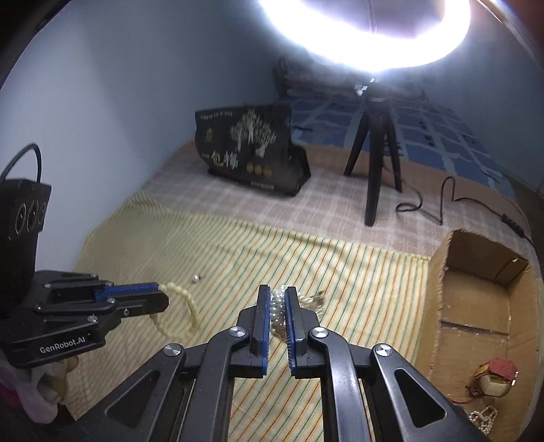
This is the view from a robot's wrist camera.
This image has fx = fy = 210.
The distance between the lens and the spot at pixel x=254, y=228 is 0.302m.
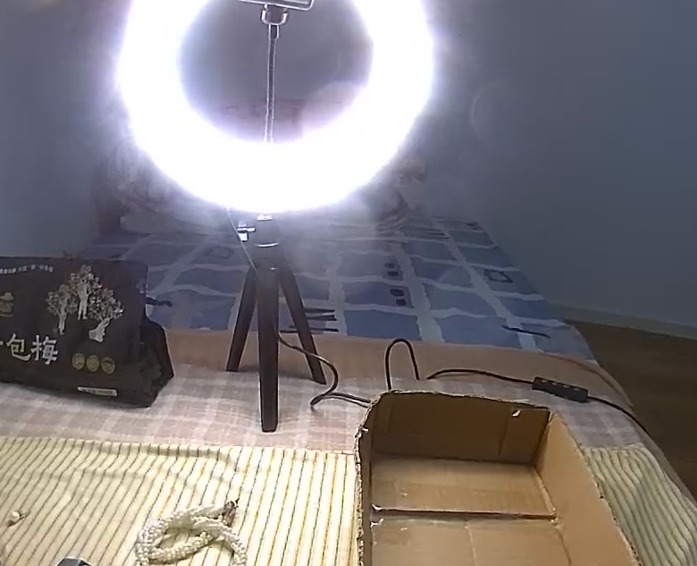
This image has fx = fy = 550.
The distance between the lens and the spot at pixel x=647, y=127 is 1.683m.
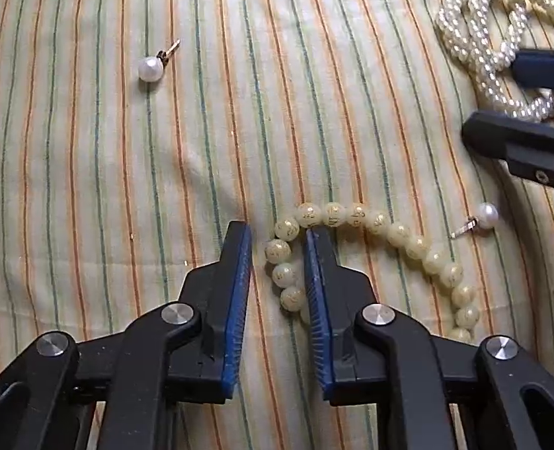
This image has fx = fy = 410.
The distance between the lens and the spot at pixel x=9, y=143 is 0.119m.
